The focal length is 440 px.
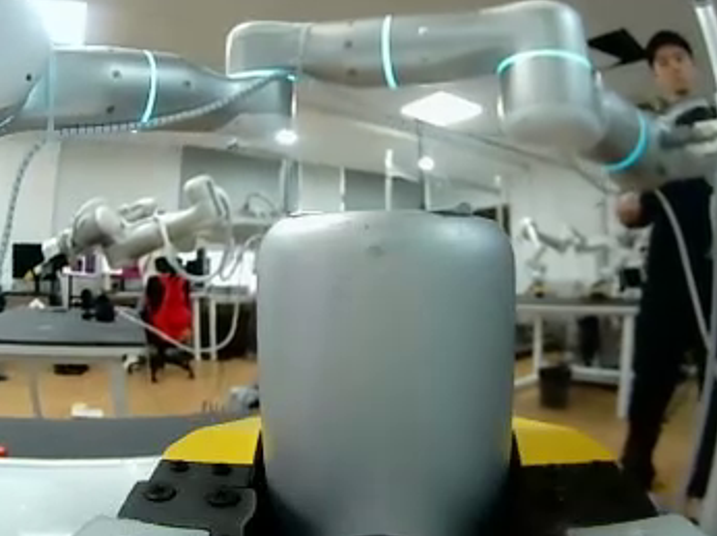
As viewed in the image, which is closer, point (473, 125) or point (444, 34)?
point (444, 34)

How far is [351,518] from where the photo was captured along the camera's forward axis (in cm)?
7.0

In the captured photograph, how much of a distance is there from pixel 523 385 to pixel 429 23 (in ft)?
11.02

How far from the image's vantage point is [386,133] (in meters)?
4.77

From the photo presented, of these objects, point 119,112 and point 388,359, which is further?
point 119,112

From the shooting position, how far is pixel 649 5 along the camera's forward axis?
1.99 m

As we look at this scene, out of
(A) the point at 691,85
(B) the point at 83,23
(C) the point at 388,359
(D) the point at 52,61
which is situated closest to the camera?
(C) the point at 388,359

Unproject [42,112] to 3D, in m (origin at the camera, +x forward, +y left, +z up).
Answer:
(0.341, 0.326, 0.148)

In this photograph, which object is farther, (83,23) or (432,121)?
(432,121)

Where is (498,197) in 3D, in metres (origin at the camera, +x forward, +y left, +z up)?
(5.245, -1.744, 0.872)

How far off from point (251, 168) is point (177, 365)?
2.29 m

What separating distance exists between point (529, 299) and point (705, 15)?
118.91 inches

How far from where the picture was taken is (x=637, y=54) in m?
2.62

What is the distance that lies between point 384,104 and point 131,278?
3339 mm

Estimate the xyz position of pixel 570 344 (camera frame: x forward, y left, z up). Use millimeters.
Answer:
(3500, -1844, -703)

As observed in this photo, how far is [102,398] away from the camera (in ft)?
8.61

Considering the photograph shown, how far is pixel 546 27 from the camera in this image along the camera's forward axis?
43.2 centimetres

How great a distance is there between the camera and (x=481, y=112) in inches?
162.68

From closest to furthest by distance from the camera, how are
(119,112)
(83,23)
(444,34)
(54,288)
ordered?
(119,112) → (444,34) → (83,23) → (54,288)

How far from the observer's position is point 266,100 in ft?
1.76

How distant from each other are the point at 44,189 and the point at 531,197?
18.042ft

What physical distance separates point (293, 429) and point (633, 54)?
3.72m

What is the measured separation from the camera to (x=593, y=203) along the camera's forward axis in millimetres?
4005
